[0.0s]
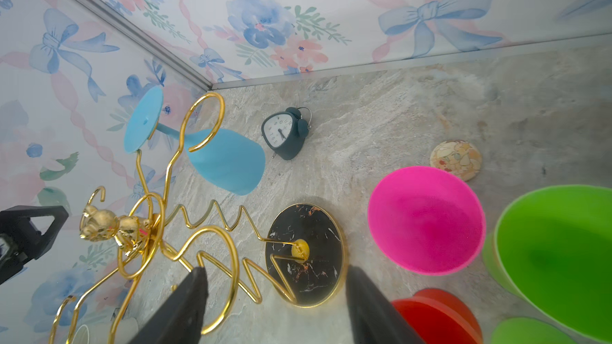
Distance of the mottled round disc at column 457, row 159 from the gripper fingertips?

34.2 cm

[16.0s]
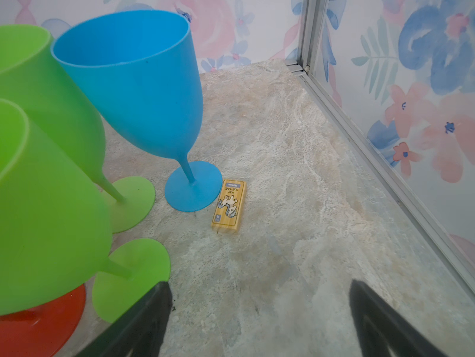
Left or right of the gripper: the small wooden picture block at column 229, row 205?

left

